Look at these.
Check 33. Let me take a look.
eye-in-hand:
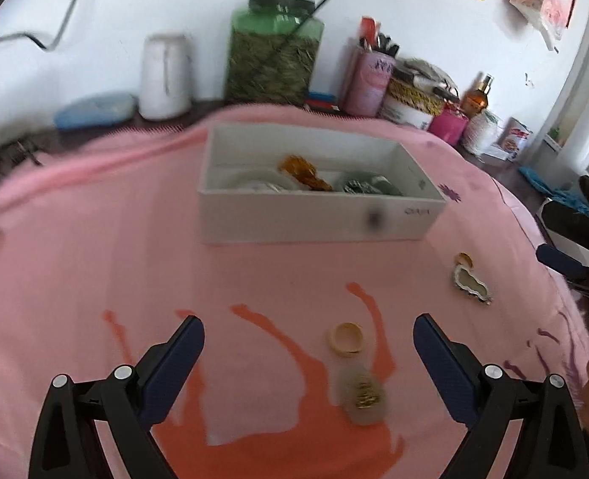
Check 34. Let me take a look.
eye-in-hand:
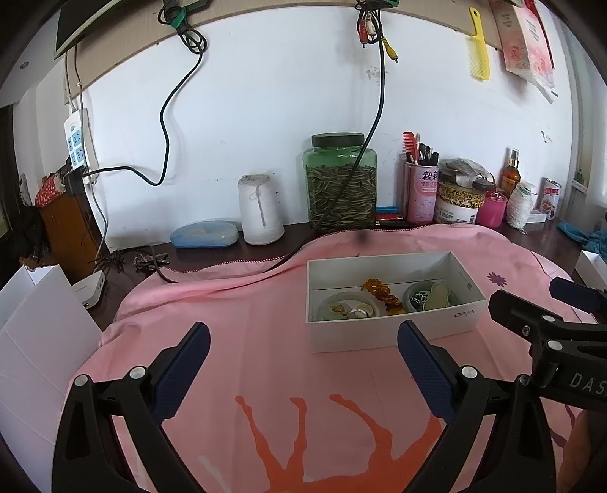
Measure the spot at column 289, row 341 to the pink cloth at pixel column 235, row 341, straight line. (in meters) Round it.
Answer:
0.06
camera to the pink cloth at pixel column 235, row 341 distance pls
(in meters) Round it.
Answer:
0.23
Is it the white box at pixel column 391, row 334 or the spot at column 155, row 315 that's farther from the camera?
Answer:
spot at column 155, row 315
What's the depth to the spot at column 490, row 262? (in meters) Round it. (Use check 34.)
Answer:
0.29
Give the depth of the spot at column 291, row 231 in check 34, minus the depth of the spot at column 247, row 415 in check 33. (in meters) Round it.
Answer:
0.33
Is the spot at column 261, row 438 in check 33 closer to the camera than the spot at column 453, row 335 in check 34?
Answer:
Yep
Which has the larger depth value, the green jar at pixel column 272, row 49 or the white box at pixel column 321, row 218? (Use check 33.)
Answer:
green jar
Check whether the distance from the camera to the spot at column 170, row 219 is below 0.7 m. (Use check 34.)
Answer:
Yep
